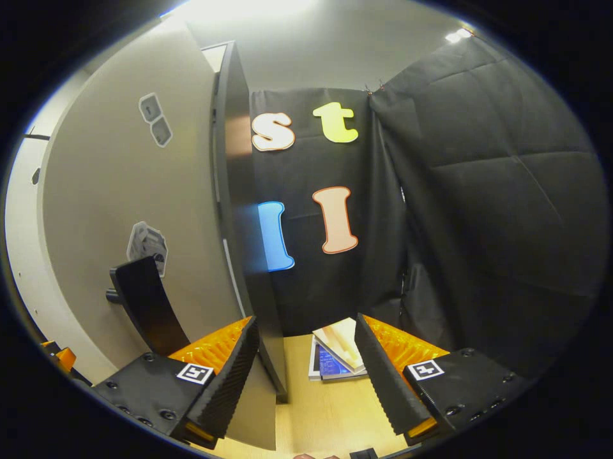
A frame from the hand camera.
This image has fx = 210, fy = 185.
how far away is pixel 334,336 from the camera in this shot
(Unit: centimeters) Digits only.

60.6

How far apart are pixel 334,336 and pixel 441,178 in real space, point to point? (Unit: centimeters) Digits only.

72.4

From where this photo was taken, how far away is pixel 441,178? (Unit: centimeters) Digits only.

56.8

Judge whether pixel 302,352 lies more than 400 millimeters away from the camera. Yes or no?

yes

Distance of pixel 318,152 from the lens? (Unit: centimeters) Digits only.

81.9

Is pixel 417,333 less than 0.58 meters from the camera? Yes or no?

no

